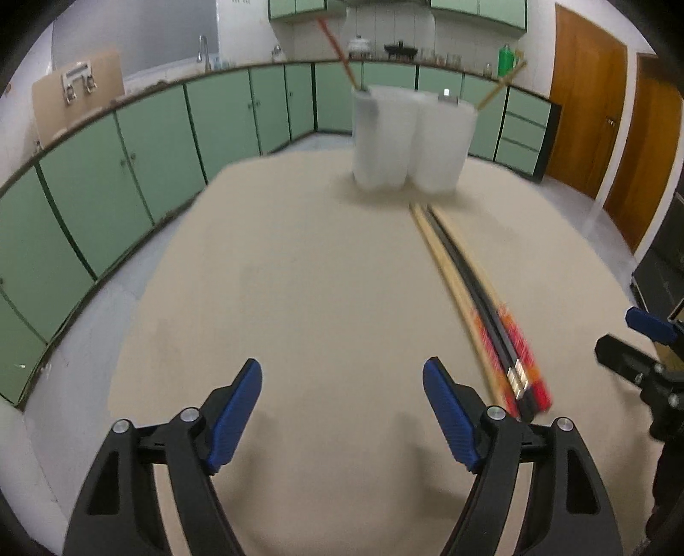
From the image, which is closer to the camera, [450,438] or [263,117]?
[450,438]

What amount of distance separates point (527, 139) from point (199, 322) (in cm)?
232.9

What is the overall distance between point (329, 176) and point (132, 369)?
12.58 inches

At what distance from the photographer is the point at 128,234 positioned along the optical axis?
3.181ft

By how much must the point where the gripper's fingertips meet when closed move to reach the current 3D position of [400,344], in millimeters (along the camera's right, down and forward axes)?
(39, 0, 37)

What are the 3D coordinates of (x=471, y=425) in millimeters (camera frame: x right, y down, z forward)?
(41, 43, 68)

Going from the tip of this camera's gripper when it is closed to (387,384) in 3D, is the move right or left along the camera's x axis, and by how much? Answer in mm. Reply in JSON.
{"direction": "right", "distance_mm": 28}

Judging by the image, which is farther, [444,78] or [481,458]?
[444,78]

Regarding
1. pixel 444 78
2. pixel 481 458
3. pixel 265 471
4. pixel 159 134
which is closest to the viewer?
pixel 481 458

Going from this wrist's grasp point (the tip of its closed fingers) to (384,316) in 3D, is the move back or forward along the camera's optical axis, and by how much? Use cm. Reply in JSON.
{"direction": "forward", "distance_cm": 5.2}

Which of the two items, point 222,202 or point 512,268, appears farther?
point 222,202

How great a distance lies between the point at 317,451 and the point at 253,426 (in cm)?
4.0

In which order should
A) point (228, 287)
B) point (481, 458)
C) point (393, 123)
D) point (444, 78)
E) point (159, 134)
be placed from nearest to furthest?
point (481, 458)
point (228, 287)
point (393, 123)
point (159, 134)
point (444, 78)

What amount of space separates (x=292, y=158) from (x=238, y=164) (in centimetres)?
9.5

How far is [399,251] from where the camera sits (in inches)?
9.01

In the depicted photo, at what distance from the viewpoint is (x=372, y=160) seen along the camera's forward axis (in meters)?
0.28

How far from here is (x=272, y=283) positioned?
204 millimetres

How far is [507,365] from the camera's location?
0.15 meters

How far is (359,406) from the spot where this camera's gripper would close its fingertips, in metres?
0.04

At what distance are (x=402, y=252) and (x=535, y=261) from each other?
15.5 cm

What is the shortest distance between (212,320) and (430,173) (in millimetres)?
293

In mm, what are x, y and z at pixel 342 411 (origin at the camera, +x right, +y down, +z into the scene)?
(0, 69, 139)

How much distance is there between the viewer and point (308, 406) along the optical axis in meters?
0.14

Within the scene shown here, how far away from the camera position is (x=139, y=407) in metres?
0.13

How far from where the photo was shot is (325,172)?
34.1 centimetres

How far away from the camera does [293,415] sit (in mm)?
136

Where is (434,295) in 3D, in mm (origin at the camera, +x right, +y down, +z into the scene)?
(72, 3, 195)
